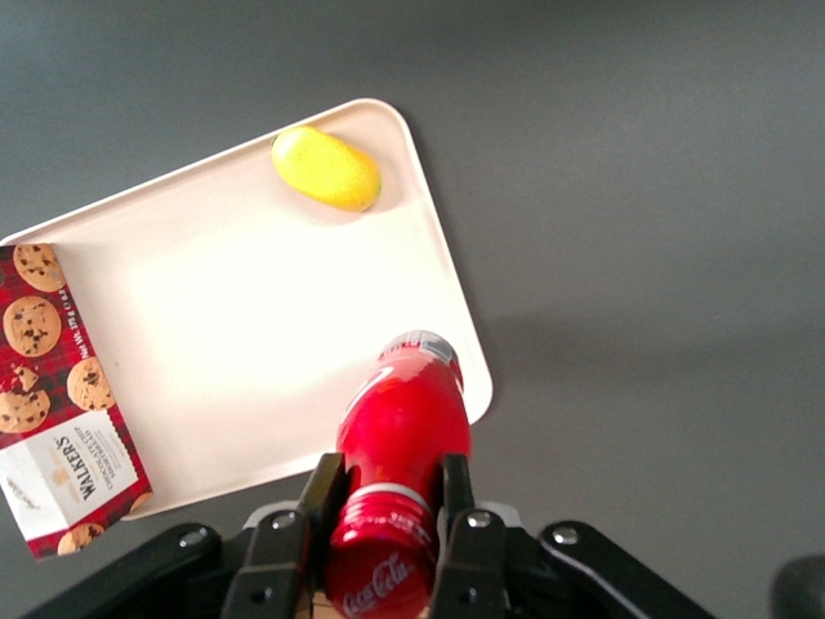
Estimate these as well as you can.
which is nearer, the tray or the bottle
The bottle

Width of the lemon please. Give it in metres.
0.045 meters

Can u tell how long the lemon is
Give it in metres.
0.082 meters

